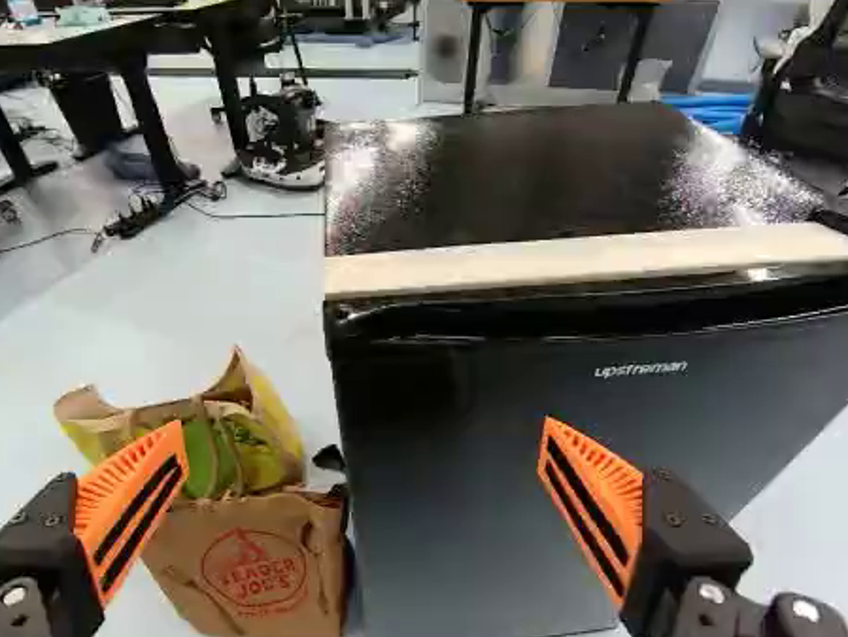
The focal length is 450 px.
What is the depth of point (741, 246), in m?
0.33
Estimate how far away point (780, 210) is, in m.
0.37
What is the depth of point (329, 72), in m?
4.08
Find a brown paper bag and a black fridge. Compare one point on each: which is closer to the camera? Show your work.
Brown paper bag: pixel (250, 566), depth ≈ 75.7 cm
Black fridge: pixel (707, 371), depth ≈ 34.3 cm
Depths: 34.3 < 75.7
Closer to the camera: black fridge
